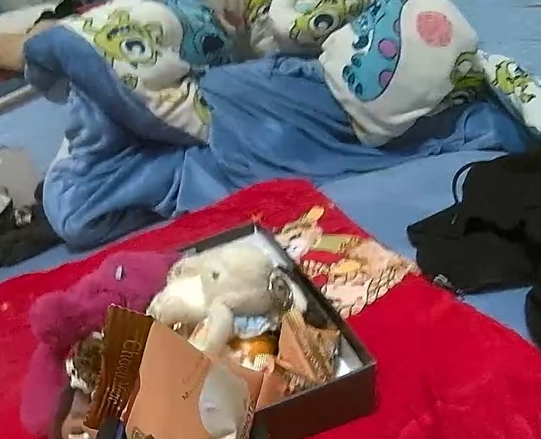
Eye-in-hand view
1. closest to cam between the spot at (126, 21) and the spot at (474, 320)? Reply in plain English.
The spot at (474, 320) is closest.
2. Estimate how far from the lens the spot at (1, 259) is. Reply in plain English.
Approximately 0.917 meters.
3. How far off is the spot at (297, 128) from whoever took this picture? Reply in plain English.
Roughly 0.880 meters from the viewpoint.
